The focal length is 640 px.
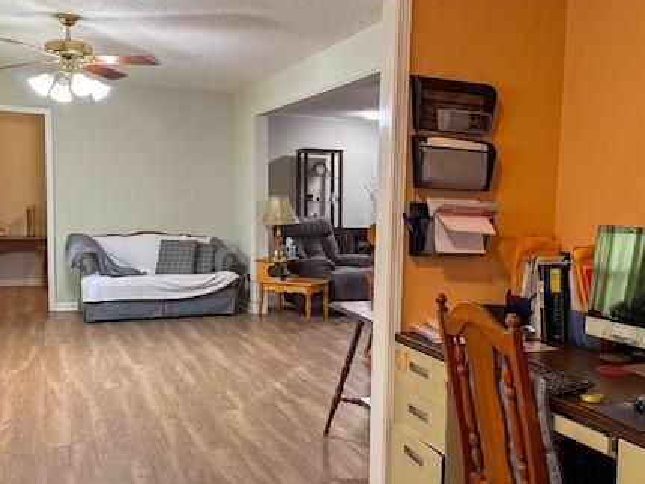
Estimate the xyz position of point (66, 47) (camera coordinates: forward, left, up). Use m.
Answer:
(4.51, 1.71, 1.31)

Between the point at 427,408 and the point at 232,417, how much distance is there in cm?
173

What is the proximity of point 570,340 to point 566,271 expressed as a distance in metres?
0.24

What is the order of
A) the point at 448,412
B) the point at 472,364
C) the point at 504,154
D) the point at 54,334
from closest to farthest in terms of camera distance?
1. the point at 472,364
2. the point at 448,412
3. the point at 504,154
4. the point at 54,334

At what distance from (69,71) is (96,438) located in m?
2.73

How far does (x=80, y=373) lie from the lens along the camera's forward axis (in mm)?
4560

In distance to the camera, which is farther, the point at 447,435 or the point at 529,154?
the point at 529,154

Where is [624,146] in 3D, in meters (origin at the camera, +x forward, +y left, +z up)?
(2.33, -1.13, 0.36)

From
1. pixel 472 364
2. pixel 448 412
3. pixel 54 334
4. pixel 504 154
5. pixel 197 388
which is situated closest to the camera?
pixel 472 364

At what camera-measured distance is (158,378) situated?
4454 mm

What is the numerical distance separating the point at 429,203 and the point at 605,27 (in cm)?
97

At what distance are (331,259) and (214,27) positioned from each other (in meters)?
3.54

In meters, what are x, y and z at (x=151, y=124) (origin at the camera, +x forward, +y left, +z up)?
(7.30, 1.88, 1.30)

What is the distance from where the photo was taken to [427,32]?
238cm

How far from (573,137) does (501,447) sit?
1.43 m

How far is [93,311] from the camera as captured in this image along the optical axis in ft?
20.8

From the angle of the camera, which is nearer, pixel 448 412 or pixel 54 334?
pixel 448 412

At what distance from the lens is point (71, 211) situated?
704cm

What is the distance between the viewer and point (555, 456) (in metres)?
1.60

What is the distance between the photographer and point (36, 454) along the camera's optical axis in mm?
3125

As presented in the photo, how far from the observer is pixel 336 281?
6867 millimetres

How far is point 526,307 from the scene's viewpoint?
2.42 metres

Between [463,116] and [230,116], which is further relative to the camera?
[230,116]
